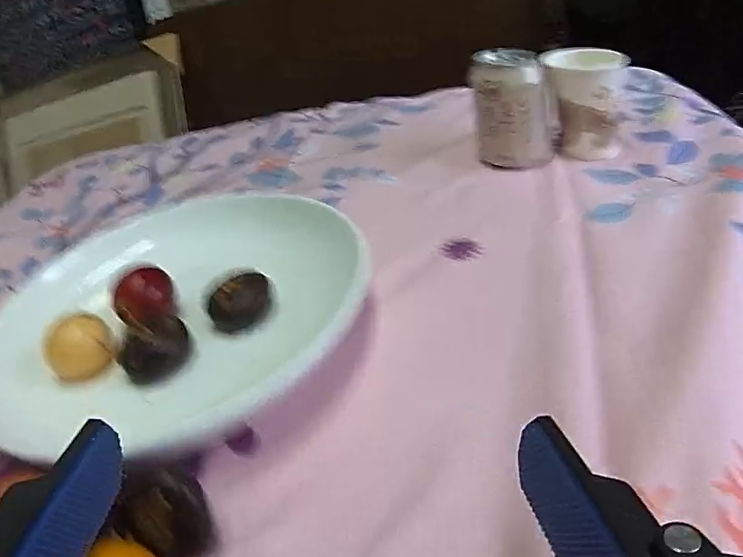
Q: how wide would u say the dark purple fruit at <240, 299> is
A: 3.8 centimeters
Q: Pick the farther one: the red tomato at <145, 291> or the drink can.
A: the drink can
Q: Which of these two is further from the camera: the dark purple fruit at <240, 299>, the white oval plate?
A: the white oval plate
